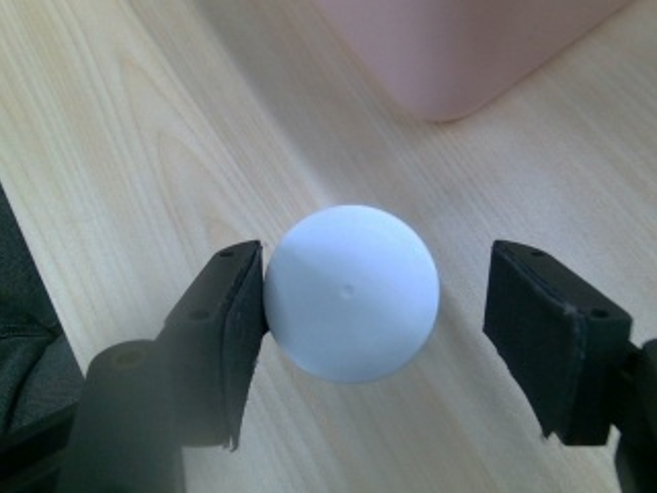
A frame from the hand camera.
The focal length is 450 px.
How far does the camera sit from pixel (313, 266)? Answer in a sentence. The camera is separated from pixel (313, 266) by 3.6in.
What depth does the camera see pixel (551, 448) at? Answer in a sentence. Pixel (551, 448) lies at roughly 5.4in from the camera.
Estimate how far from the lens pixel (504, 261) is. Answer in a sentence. The camera is separated from pixel (504, 261) by 3.6in.
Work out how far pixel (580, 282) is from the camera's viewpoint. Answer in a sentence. Relative to the camera, pixel (580, 282) sits at a depth of 3.1in.
